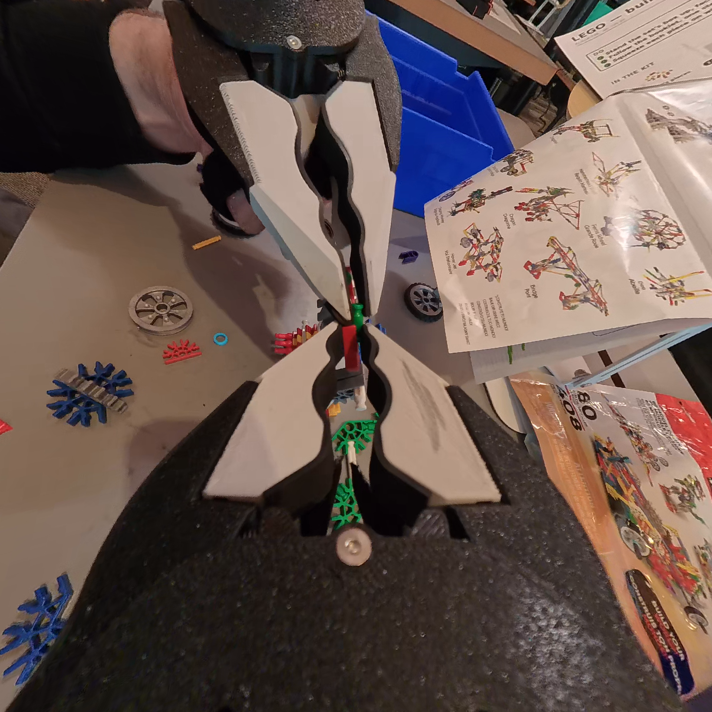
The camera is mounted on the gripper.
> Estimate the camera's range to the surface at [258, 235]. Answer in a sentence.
The z-distance from the camera to the surface at [258, 235] is 279 millimetres.
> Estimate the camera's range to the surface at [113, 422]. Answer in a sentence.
The z-distance from the camera to the surface at [113, 422] is 176 millimetres.
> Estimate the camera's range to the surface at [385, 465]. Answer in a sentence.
The z-distance from the camera to the surface at [385, 465] is 70 millimetres.
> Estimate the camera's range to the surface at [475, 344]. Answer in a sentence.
The z-distance from the camera to the surface at [475, 344] is 180 millimetres.
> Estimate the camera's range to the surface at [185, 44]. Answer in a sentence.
The z-distance from the camera to the surface at [185, 44] is 112 millimetres.
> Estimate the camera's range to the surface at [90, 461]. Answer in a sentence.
The z-distance from the camera to the surface at [90, 461] is 164 millimetres.
